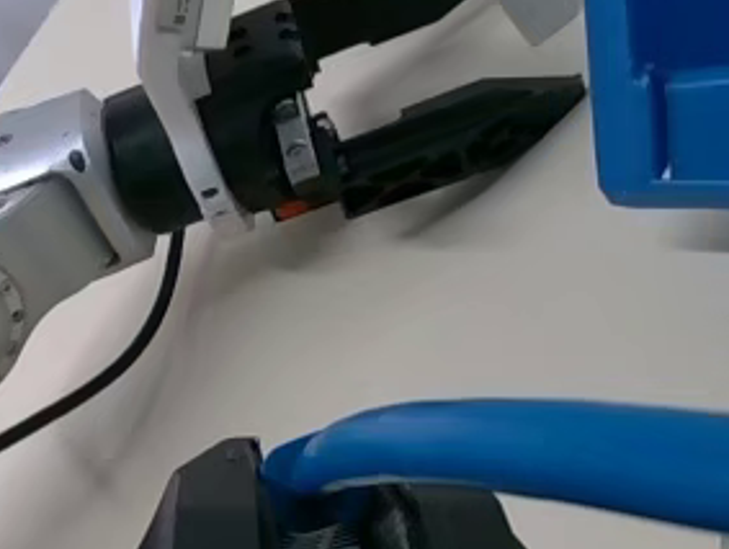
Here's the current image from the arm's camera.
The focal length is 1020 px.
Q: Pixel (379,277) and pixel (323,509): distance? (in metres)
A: around 0.224 m
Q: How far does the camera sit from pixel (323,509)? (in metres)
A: around 0.086 m
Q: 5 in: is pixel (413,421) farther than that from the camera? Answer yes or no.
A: no
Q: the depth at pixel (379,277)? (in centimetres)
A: around 30.9 cm
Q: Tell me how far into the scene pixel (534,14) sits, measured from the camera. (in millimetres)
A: around 329 mm
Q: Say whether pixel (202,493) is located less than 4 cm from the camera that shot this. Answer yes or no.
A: no
